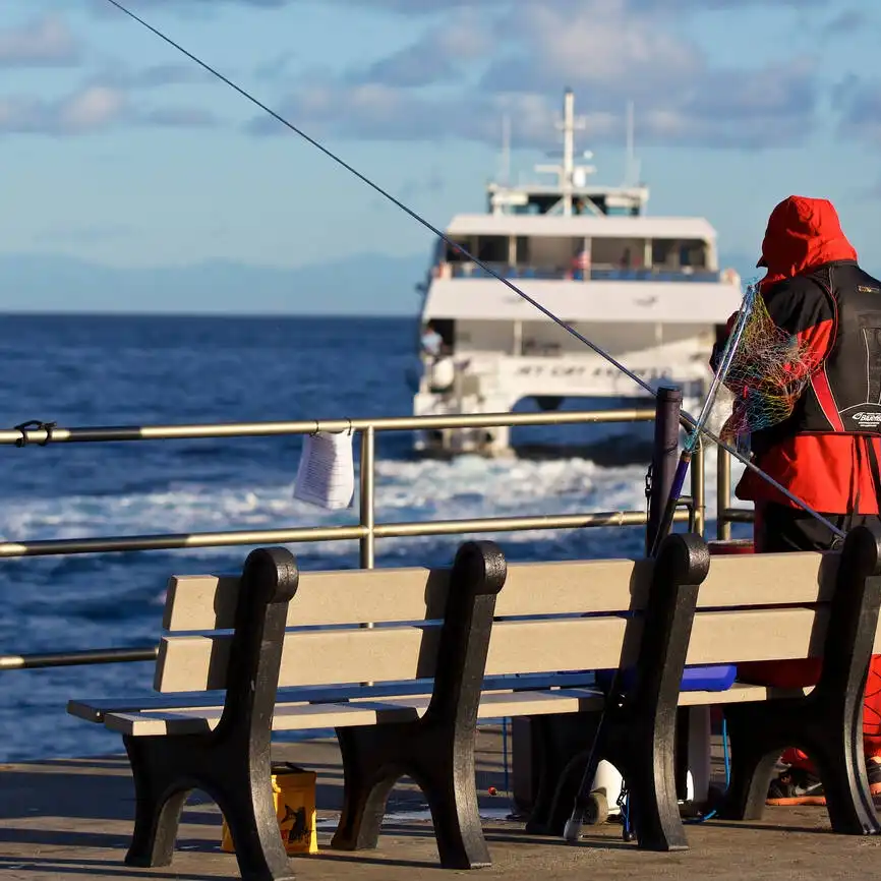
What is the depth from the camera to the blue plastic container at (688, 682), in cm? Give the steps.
Edge pixels: (594, 678), (737, 678)
Physical span parallel to the image plane ≈ 37.5 cm
Span in pixels = 737 − 594 = 143 px
Focal length ≈ 4330 px
Depth = focal length × physical span ÷ span in pixels = 4330 × 37.5 ÷ 143 = 1135.5 cm
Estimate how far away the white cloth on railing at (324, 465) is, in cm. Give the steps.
Edge pixels: (326, 431), (326, 510)
Physical span parallel to the image plane ≈ 25.7 cm
Span in pixels = 510 − 431 = 79 px
Depth = focal length × physical span ÷ span in pixels = 4330 × 25.7 ÷ 79 = 1408.6 cm
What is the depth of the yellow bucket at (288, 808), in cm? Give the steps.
Edge pixels: (222, 822), (316, 821)
Physical span parallel to the image plane ≈ 23.8 cm
Span in pixels = √((316 − 222)² + (822 − 821)²) = 94 px
Depth = focal length × physical span ÷ span in pixels = 4330 × 23.8 ÷ 94 = 1096.3 cm
